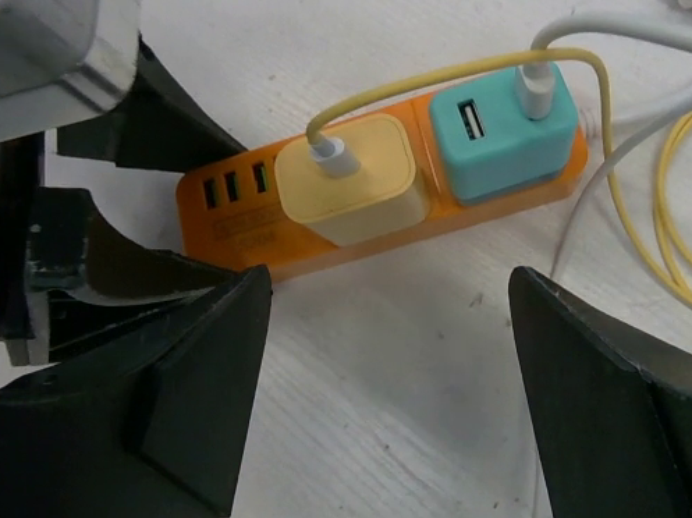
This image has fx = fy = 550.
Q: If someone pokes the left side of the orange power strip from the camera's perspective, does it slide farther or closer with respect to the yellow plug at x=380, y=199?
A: Closer
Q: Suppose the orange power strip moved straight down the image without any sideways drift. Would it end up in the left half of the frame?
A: Yes
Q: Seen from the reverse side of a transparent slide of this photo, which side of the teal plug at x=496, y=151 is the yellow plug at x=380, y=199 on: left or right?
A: Right
